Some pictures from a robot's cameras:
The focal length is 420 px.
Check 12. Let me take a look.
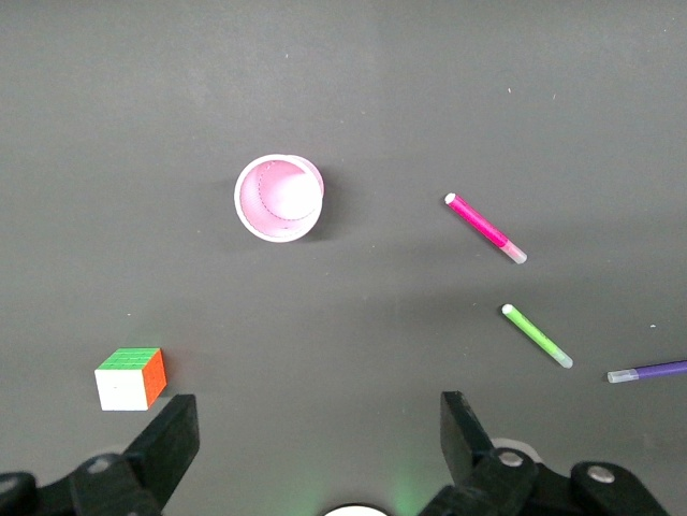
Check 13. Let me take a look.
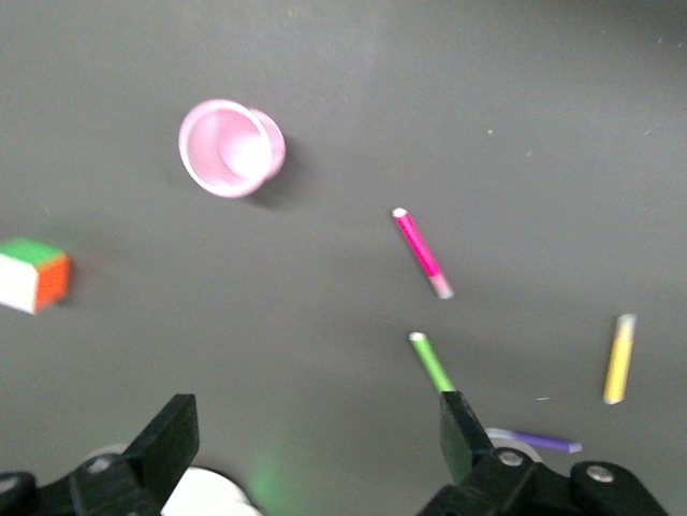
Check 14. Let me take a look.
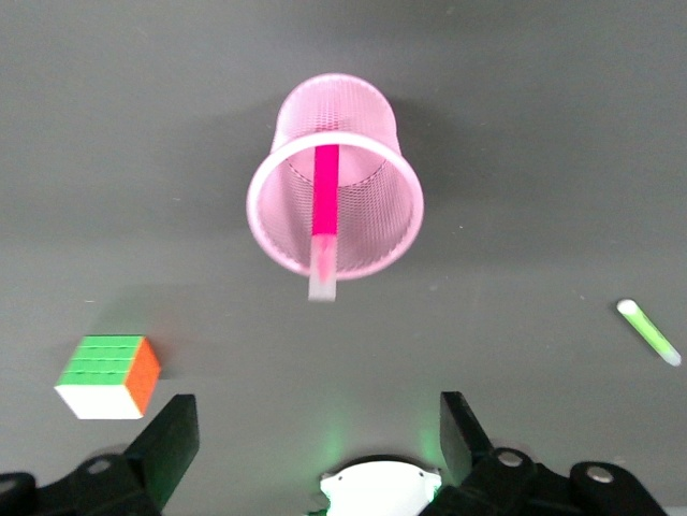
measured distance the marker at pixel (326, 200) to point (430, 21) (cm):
12.0
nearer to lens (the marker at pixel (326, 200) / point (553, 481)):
point (553, 481)
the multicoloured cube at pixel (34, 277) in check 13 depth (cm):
50.0
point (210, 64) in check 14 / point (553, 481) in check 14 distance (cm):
26.4
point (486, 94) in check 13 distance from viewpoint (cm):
47.3
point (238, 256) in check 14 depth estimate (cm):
34.9
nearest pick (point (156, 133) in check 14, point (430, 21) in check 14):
point (430, 21) in check 14
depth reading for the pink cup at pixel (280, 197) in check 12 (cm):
51.3
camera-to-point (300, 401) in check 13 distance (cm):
60.4
